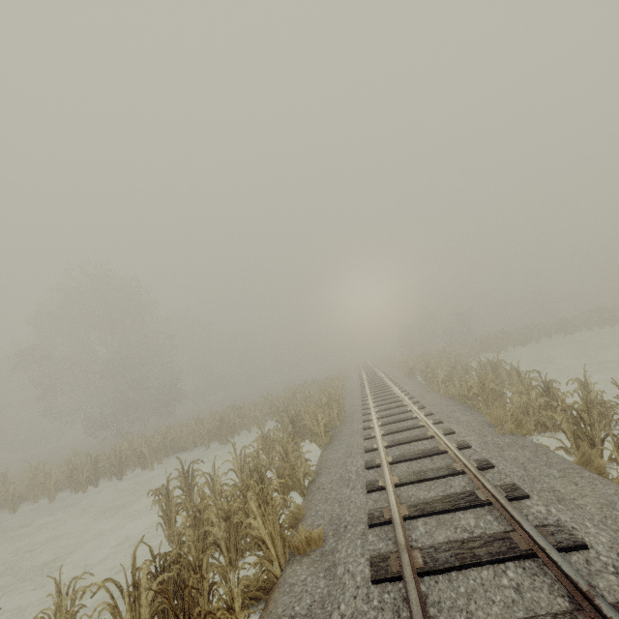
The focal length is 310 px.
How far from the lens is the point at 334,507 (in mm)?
6309

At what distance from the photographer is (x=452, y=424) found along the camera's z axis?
9180mm

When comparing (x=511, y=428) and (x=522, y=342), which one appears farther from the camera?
(x=522, y=342)

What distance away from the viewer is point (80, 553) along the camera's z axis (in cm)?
910

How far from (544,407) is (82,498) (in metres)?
19.6

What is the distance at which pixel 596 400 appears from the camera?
7754 mm

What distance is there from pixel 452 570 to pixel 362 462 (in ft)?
14.3

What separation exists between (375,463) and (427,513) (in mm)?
2636

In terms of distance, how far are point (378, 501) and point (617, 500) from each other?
3.48m

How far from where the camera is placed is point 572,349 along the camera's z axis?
22.8 metres

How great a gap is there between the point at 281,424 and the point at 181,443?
776cm

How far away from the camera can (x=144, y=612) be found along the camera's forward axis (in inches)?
166

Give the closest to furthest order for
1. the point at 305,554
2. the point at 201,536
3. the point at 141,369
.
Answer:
the point at 305,554, the point at 201,536, the point at 141,369

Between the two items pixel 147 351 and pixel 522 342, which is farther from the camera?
pixel 147 351

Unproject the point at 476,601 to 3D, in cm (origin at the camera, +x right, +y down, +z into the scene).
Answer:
(173, 303, 321)

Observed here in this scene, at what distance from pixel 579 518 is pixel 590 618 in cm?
174

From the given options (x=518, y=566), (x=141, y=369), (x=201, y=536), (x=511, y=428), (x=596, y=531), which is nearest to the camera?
(x=518, y=566)

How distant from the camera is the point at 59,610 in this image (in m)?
5.20

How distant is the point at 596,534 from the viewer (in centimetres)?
371

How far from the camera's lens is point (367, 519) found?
5250 millimetres
